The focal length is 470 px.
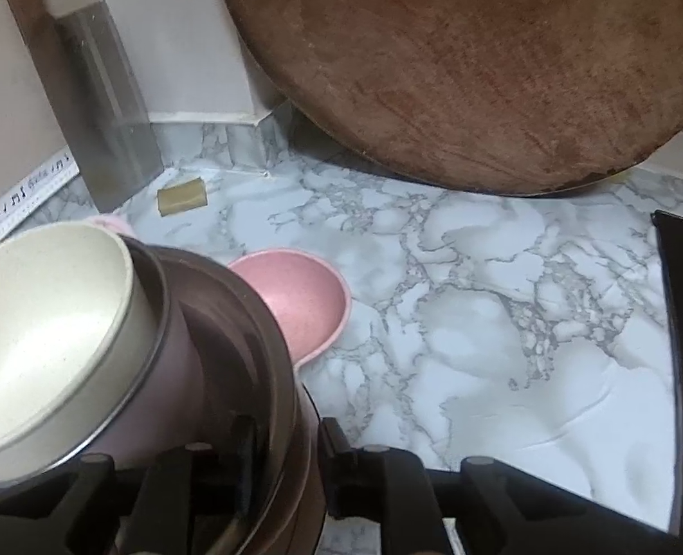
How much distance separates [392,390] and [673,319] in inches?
8.10

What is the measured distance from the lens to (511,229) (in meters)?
0.353

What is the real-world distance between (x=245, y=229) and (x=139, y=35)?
221 mm

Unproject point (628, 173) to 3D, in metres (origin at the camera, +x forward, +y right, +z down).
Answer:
(0.410, 0.287, -0.107)

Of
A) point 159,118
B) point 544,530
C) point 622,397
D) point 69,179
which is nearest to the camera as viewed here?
point 544,530

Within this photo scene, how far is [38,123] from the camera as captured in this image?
1.120ft

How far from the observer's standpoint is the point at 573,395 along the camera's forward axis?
0.798 ft

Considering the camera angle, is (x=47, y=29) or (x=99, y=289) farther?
(x=47, y=29)

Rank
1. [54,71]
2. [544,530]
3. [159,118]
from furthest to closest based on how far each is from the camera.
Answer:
1. [159,118]
2. [54,71]
3. [544,530]

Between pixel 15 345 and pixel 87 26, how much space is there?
0.321 meters

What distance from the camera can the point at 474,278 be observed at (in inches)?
12.51

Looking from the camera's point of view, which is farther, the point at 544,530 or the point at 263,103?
the point at 263,103

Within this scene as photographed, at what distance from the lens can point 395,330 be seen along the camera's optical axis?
0.288 meters

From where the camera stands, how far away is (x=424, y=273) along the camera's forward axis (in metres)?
0.323

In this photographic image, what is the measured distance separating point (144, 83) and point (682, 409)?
20.20 inches

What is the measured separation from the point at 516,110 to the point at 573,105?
0.045m

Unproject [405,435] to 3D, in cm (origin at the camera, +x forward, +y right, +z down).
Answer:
(23.5, 3.4, 8.0)

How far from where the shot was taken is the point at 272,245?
0.358 m

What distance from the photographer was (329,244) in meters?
0.353

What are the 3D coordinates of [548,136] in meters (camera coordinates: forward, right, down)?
(0.334, 0.160, -0.109)

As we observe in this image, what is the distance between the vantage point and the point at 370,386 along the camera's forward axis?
25.9cm

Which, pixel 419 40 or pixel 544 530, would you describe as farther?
pixel 419 40

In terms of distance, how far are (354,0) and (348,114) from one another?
3.82 inches
